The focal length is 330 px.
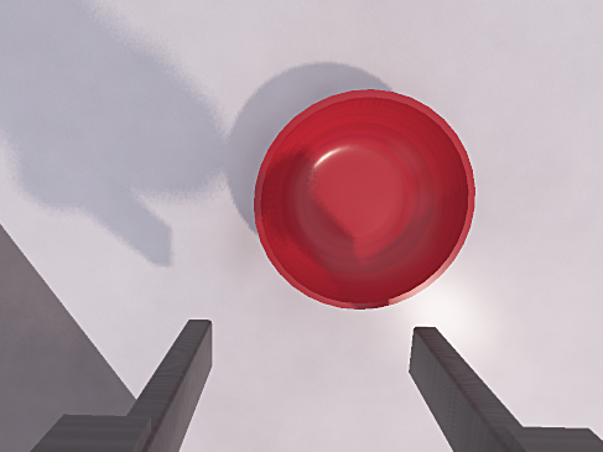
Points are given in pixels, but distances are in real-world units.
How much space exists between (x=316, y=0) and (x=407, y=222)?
0.11m

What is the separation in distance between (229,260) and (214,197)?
0.113 feet

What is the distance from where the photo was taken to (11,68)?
0.15 metres

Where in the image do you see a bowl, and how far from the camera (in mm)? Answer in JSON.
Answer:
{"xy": [364, 199], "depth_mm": 165}

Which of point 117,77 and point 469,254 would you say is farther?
point 469,254

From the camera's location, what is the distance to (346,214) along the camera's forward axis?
0.547 feet

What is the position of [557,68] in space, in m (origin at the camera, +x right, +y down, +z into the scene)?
(0.124, -0.076, 0.159)

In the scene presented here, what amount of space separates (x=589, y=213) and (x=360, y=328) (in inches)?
5.34

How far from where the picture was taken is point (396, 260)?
16.4cm

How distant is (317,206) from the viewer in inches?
6.50

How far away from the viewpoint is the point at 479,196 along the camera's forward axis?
17.2cm

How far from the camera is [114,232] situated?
0.551 feet

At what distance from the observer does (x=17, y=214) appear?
16.4 centimetres

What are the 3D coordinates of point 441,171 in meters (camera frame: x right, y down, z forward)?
(0.064, -0.025, 0.151)

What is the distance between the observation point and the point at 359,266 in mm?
167
